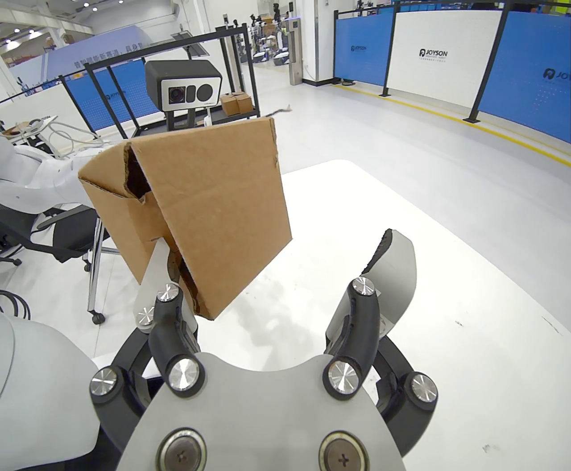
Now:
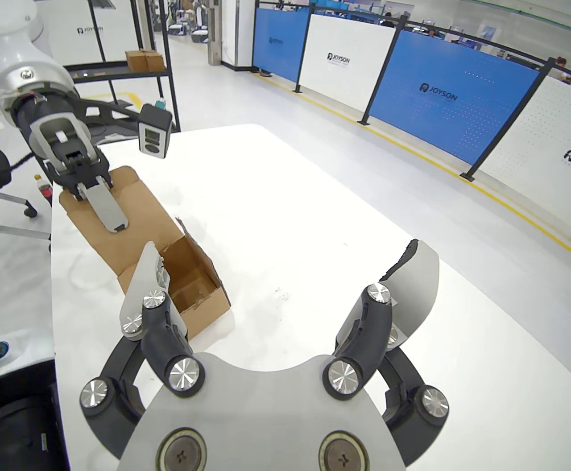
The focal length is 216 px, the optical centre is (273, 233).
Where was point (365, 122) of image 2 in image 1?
[473, 119]
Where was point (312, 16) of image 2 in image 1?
[397, 15]
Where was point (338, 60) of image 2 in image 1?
[433, 55]
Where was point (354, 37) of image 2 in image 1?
[450, 26]
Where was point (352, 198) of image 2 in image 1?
[467, 256]
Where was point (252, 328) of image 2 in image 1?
hidden
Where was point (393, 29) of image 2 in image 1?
[499, 12]
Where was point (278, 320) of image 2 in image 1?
hidden
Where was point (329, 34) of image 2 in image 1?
[419, 30]
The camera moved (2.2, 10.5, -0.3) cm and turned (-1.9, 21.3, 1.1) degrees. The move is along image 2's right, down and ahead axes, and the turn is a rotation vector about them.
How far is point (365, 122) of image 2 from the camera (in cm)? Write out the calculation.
Match in image 1: (473, 119)
Lens distortion: too large to triangulate
Estimated depth ≈ 274.5 cm
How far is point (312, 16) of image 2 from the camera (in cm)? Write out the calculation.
Match in image 1: (397, 15)
Lens distortion: too large to triangulate
Estimated depth ≈ 267.3 cm
